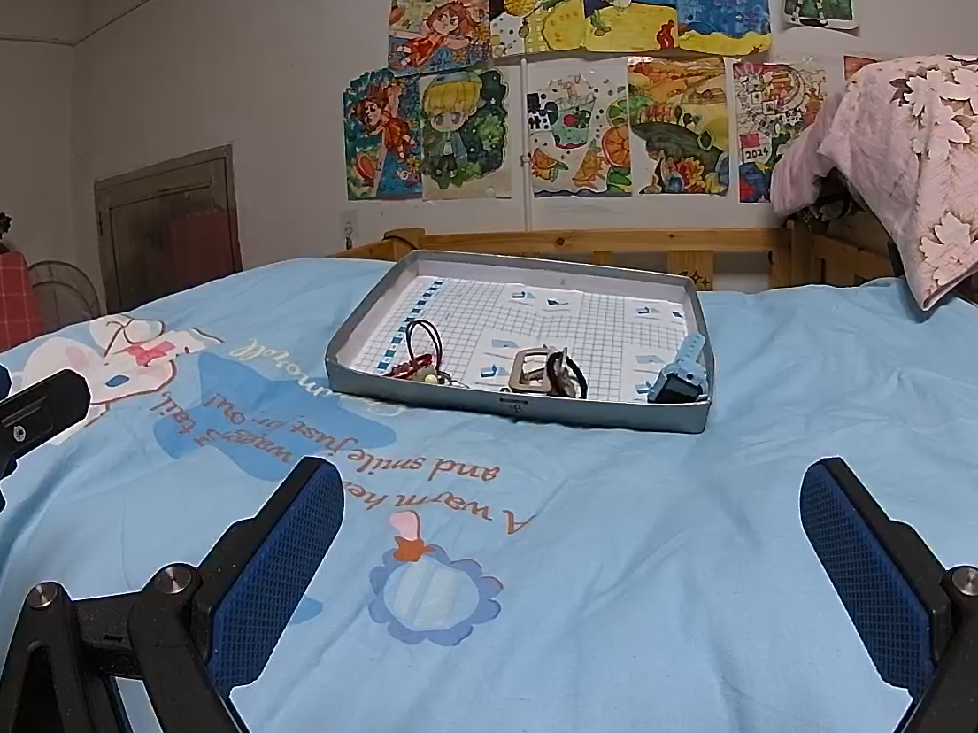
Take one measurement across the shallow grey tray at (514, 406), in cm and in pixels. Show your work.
Real size: about 37.9 cm
Edges: (345, 320), (715, 359)
Size in the image = sqrt((715 - 345)^2 + (359 - 320)^2) = 372 px
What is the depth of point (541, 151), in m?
1.41
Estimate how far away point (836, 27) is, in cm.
121.1
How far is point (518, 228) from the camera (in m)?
1.47
